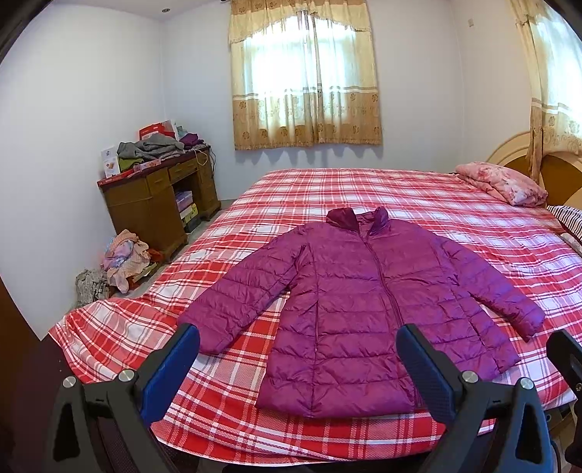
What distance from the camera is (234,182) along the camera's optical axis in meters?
2.573

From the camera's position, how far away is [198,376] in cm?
32.2

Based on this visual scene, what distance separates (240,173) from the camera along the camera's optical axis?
2.523 m

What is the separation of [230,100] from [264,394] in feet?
8.437

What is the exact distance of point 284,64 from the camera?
1893mm

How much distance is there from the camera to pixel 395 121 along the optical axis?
6.605ft

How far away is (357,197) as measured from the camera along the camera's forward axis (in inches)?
39.27

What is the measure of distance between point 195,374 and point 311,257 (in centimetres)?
35.2

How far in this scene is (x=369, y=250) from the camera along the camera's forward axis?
579 millimetres

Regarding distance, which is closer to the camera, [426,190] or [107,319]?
[107,319]

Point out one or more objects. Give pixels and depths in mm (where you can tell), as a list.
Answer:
- bed (372, 190): 1075 mm
- brown wooden desk (156, 210): 1608 mm
- window (306, 78)
- magenta quilted puffer jacket (357, 310): 402 mm
- pink floral pillow (503, 182)

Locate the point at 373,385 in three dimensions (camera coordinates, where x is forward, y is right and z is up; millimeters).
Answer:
(276, 118, -211)

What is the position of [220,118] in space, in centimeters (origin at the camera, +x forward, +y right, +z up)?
(225.6, -75.5, 127.4)

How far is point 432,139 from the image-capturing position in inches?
78.64

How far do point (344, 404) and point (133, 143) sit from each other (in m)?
2.320

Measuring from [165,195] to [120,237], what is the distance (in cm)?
49.3

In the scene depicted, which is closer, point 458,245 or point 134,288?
point 458,245

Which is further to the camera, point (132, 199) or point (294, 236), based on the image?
point (132, 199)
